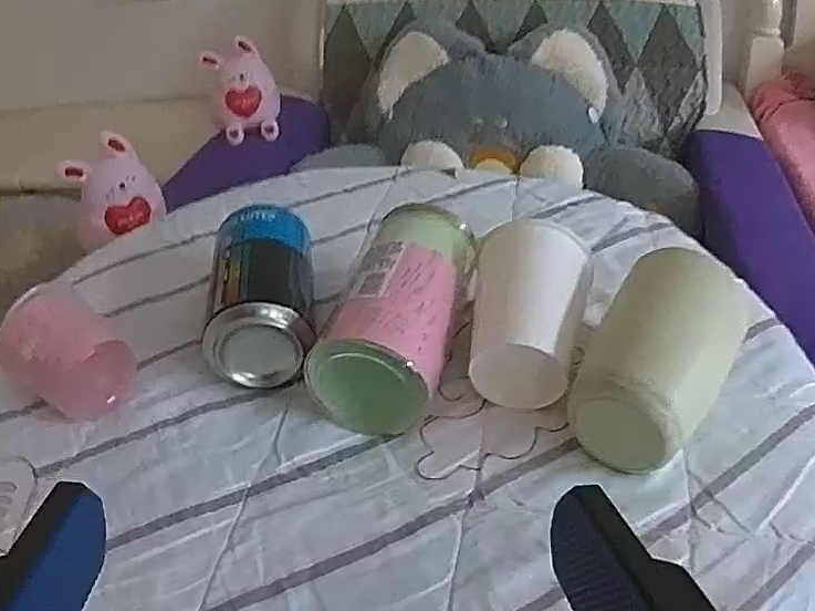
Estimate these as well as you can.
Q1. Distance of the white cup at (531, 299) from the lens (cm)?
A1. 33.5 cm

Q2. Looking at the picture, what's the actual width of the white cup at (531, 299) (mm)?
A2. 56 mm

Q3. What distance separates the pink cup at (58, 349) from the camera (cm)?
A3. 36.2 cm

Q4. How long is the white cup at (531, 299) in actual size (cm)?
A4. 10.4 cm

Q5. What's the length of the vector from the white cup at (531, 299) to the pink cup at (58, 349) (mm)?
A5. 256 mm

